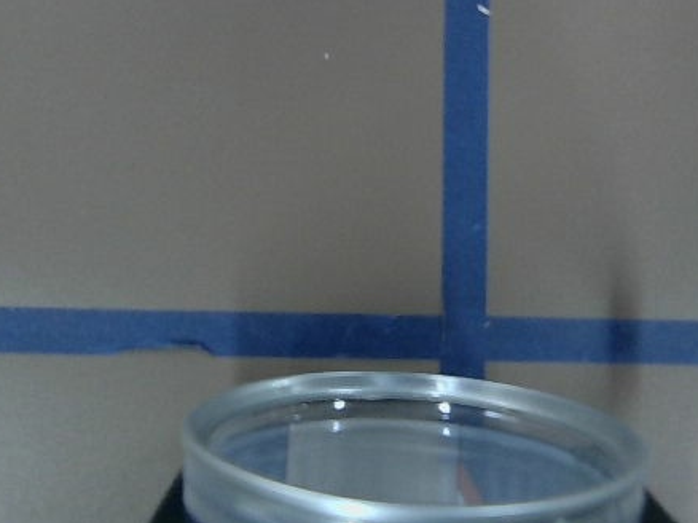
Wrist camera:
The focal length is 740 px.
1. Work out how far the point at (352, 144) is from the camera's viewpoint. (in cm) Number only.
16.2
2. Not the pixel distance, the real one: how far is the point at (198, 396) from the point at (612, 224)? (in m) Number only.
0.100
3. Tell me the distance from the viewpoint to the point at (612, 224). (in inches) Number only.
6.5
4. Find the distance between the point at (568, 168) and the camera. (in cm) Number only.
16.5
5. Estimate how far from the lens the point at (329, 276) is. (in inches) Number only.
6.4
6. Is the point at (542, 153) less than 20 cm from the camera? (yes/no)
Yes.
